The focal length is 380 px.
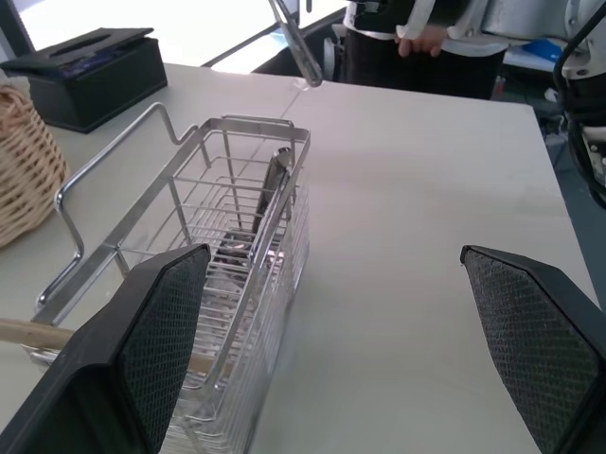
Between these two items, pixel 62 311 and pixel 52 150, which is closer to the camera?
pixel 62 311

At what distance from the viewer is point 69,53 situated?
21.54 inches

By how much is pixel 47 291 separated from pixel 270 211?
0.113 meters

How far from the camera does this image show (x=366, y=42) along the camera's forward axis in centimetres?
88.3

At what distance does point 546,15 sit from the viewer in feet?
0.842

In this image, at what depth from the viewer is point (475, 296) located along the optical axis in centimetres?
9.8

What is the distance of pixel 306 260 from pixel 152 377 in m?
0.295

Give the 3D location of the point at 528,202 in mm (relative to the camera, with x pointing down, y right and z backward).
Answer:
(-32, 263, -432)

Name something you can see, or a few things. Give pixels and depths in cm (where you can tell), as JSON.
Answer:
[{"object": "person", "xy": [426, 38]}, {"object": "grey metal utensil", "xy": [275, 189], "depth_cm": 23.5}]

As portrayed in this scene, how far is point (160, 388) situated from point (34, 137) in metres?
0.417

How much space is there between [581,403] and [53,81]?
2.094ft

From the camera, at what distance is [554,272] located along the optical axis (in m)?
0.073

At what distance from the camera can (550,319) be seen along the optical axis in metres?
0.066

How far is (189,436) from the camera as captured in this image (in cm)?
17.6

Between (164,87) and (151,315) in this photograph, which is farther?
(164,87)

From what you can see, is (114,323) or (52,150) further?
(52,150)

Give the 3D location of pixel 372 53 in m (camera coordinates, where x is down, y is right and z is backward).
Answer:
(-0.424, 0.168, -0.891)

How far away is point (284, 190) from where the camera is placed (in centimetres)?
22.0
